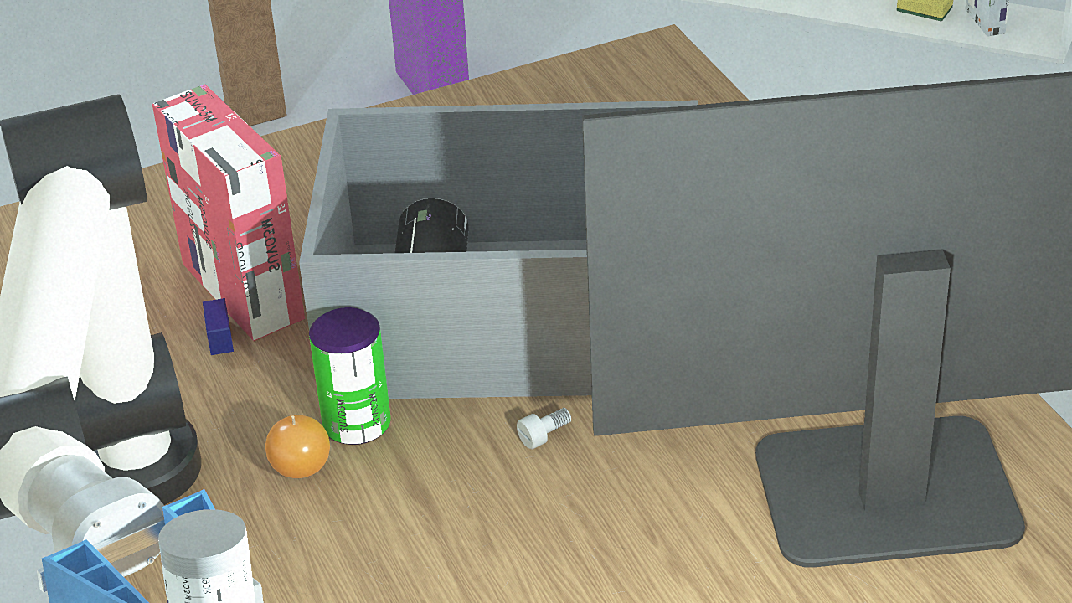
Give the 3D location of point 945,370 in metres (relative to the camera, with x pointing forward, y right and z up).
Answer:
(1.754, 0.356, -0.060)

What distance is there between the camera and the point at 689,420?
176.2 cm

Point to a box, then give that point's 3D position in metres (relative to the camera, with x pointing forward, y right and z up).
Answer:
(230, 210), at (1.954, -0.296, 0.088)

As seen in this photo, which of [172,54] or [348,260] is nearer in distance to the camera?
[348,260]

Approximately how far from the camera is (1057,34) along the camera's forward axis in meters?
3.592

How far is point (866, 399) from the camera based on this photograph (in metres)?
1.762

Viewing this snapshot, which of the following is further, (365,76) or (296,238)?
(365,76)

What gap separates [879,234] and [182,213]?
0.784m

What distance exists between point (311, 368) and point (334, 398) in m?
0.136

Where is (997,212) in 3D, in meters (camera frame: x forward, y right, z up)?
(1.651, 0.377, 0.073)

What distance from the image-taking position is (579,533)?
1.823m

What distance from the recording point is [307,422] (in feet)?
6.152

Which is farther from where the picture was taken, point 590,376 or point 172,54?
point 172,54

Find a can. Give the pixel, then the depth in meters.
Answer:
(350, 375), 1.868 meters

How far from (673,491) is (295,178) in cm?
65.9

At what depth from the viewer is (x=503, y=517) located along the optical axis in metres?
1.843

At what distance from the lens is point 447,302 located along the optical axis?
1900 millimetres

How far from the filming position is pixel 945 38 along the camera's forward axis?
3.599 meters

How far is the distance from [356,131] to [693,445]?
48.9cm
